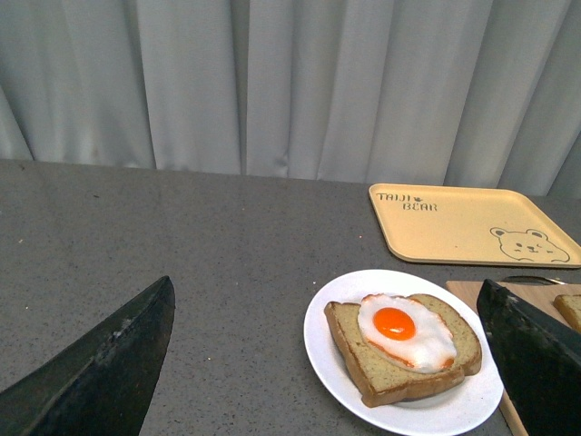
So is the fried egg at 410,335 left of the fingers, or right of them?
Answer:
right
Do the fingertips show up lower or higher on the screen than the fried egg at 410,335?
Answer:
higher
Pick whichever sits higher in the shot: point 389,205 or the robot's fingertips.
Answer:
point 389,205
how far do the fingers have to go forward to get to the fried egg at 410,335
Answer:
roughly 16.3 centimeters
